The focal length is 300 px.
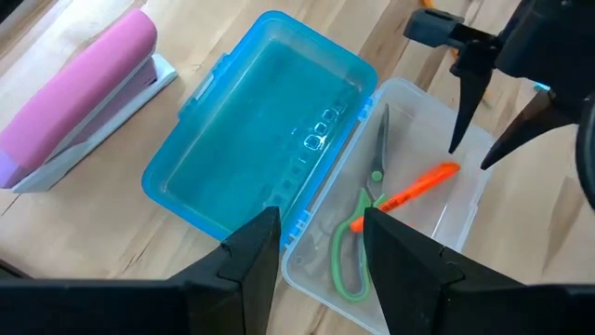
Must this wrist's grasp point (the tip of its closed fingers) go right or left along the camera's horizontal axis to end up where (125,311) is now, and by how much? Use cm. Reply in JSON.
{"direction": "left", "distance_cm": 3.0}

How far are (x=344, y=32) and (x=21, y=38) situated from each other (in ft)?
1.09

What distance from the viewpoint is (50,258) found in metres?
0.26

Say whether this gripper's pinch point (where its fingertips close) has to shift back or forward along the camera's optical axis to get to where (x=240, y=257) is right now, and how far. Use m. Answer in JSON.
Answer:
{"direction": "back", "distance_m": 0.042}

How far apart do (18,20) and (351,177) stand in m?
0.37

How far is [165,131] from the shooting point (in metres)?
0.29

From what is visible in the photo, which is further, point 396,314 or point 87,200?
point 87,200

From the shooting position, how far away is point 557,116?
210mm

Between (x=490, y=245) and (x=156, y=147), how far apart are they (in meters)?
0.35

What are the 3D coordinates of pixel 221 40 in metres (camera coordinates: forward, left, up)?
(0.323, 0.084, 0.140)

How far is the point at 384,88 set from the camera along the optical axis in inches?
11.68

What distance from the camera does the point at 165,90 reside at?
304mm

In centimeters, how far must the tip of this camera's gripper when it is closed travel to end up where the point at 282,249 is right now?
16.6

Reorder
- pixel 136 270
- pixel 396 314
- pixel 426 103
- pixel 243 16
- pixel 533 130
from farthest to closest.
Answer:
1. pixel 243 16
2. pixel 426 103
3. pixel 136 270
4. pixel 533 130
5. pixel 396 314

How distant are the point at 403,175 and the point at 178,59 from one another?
0.26 metres

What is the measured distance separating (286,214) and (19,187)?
0.22 m

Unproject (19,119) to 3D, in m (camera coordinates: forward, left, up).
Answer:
(0.218, 0.205, 0.037)

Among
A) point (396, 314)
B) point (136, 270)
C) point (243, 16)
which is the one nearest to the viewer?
point (396, 314)

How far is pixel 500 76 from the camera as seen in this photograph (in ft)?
1.18

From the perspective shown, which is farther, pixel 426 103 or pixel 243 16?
pixel 243 16

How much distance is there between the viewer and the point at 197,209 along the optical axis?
0.931 ft

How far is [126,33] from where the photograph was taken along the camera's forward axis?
22.8cm

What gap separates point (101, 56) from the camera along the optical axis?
22.6 cm

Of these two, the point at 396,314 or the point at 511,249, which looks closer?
the point at 396,314

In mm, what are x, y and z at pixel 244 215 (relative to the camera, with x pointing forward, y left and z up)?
(288, 52, -43)

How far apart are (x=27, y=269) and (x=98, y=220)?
6.6 cm

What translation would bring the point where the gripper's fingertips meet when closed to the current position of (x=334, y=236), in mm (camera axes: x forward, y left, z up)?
(186, -24, -46)
